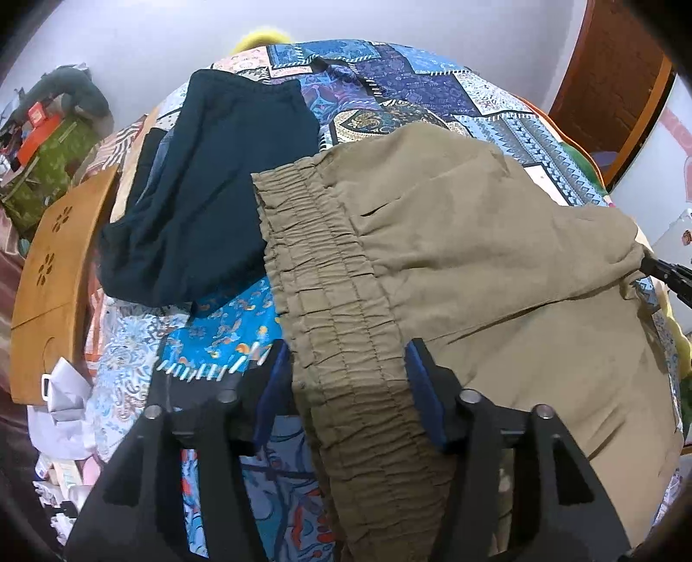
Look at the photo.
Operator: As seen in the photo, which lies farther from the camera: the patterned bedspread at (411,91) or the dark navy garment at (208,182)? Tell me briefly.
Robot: Probably the patterned bedspread.
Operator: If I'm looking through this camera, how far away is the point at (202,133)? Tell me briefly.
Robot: The camera is 25.2 centimetres from the point at (202,133).
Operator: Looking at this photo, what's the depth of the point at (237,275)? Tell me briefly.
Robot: Maybe 22.4 centimetres.
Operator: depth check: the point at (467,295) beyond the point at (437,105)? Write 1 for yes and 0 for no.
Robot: 0
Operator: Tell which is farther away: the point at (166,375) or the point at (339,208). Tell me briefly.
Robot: The point at (166,375) sits farther back.
